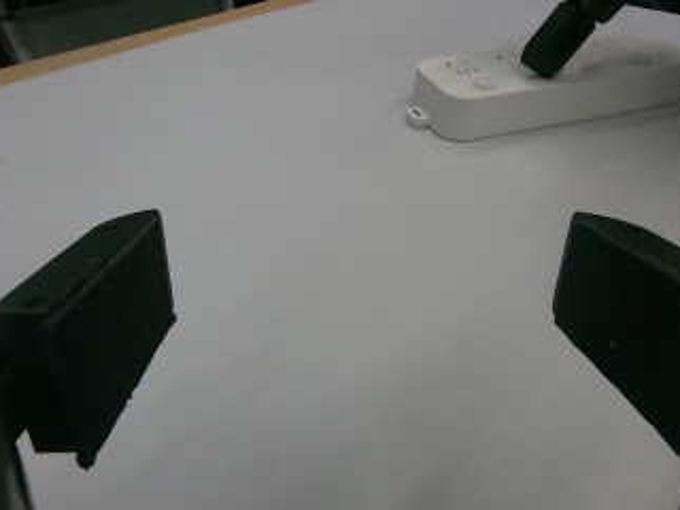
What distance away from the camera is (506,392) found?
0.181 metres

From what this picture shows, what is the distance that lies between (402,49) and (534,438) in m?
0.383

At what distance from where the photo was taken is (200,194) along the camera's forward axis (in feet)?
0.909

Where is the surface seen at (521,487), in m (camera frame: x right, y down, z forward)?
(0.061, 0.078, 0.155)

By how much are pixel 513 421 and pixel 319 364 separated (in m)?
0.077

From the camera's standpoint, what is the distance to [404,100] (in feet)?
1.195

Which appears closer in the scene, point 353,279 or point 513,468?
point 513,468

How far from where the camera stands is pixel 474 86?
1.008 feet

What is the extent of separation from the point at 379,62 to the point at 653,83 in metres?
0.215

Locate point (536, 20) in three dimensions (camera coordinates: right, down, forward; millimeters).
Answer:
(216, -258, 508)

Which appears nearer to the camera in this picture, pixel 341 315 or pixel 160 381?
pixel 160 381

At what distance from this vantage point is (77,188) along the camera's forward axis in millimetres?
284

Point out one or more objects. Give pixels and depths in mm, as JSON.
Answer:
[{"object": "strip", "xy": [559, 90], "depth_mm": 312}]

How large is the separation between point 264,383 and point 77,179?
0.202m

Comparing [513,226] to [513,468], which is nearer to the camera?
[513,468]

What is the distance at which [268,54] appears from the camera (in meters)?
0.441

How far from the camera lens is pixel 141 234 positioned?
0.282 ft

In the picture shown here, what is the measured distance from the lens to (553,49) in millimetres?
298
